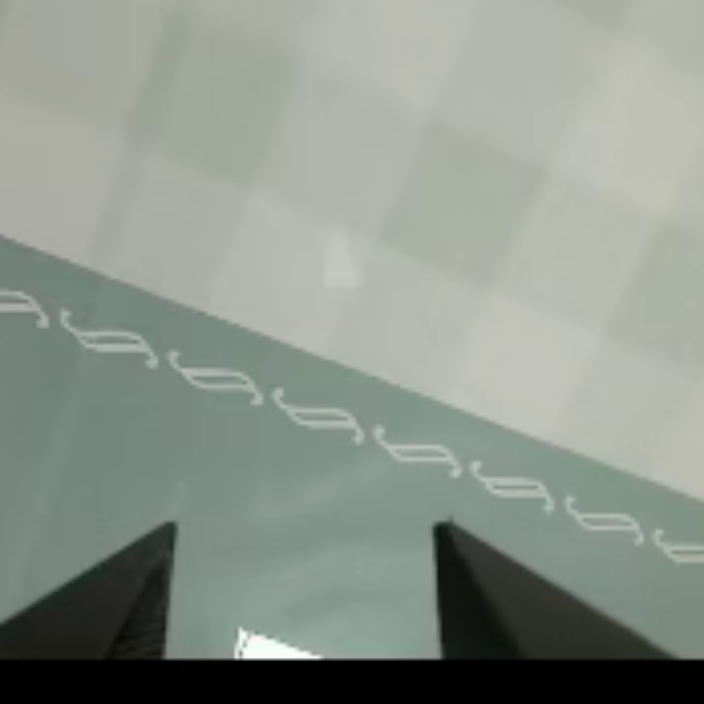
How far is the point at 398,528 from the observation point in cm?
32.7

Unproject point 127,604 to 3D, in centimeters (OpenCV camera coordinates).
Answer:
(-3.7, 4.2, 15.2)

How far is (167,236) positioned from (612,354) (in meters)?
0.149

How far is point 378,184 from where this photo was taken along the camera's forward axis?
0.928ft

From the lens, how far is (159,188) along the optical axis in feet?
0.911

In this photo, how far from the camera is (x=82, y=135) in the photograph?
0.270m

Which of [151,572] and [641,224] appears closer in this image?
[151,572]

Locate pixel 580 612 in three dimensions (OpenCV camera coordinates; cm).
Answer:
(3.6, 4.2, 15.0)

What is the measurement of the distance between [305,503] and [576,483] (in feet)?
0.311

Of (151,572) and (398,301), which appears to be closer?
(151,572)

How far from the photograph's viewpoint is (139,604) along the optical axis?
0.522ft

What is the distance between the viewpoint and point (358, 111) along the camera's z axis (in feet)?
0.900

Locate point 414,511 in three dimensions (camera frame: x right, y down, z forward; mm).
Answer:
(22, 56, 326)

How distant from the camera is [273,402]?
307mm

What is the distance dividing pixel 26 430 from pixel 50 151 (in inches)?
3.66

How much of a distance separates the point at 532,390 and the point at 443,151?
8.6cm

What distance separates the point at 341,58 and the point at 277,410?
0.113 metres

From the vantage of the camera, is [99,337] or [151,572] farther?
[99,337]

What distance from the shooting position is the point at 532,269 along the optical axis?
0.974 ft

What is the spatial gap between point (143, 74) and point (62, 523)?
0.502 feet

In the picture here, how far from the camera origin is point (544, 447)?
1.053 feet
